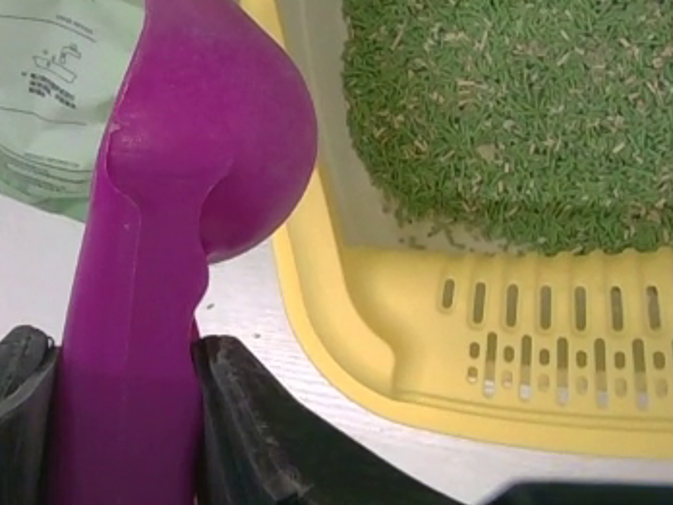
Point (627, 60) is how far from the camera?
38.2cm

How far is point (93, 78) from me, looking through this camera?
35.6cm

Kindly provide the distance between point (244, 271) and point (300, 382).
6.9cm

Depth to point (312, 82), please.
41.7cm

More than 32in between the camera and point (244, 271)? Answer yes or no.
no

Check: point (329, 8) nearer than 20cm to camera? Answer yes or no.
no

